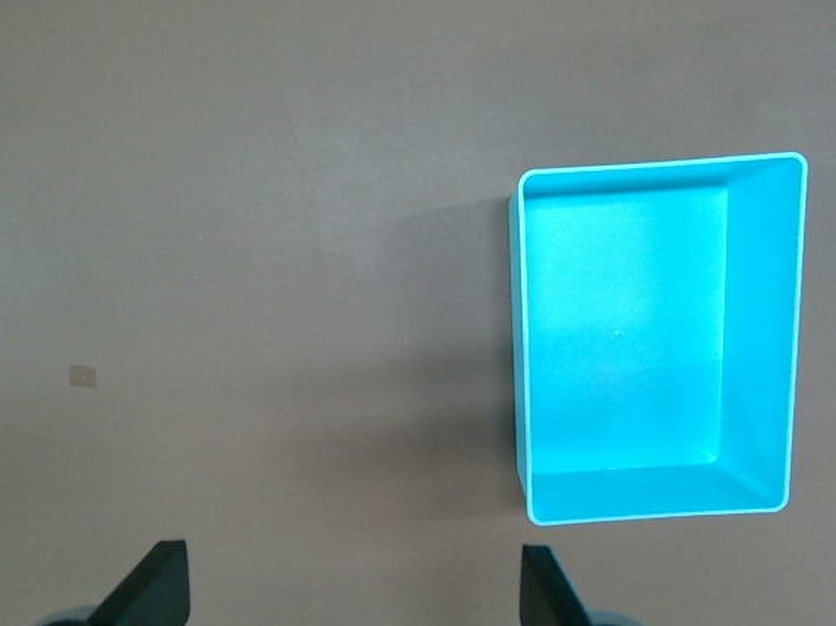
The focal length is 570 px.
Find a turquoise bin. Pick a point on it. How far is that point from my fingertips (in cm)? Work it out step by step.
Where the fingertips would meet: at (360, 559), depth ≈ 16.4 cm
Turquoise bin: at (655, 271), depth ≈ 56.6 cm
Ahead = object depth - fingertip depth = 56.6 - 16.4 = 40.2 cm
Right of the fingertips ≈ 26.9 cm
Down from the fingertips ≈ -14.2 cm
Total distance = √(ahead² + right² + down²) = √(40.2² + 26.9² + (-14.2)²) = 50.4 cm
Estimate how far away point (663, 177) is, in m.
0.50
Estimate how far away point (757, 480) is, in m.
0.53
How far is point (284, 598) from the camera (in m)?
0.65
